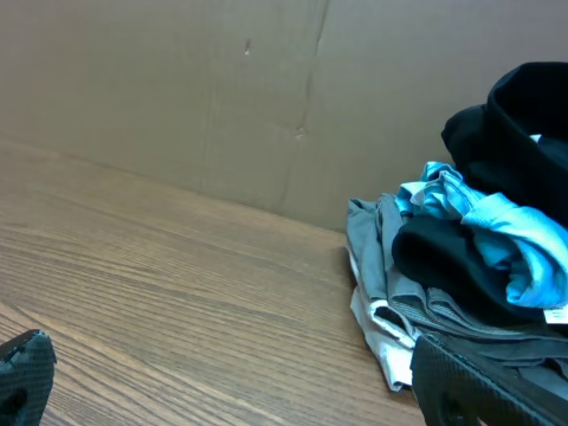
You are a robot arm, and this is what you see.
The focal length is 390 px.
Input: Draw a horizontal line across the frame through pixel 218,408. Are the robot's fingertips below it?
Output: no
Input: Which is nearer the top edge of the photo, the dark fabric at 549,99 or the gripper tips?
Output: the dark fabric at 549,99
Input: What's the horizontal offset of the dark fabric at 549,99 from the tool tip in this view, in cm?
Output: 27.6 centimetres to the right
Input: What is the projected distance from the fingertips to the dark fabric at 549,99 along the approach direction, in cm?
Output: approx. 27.4 centimetres
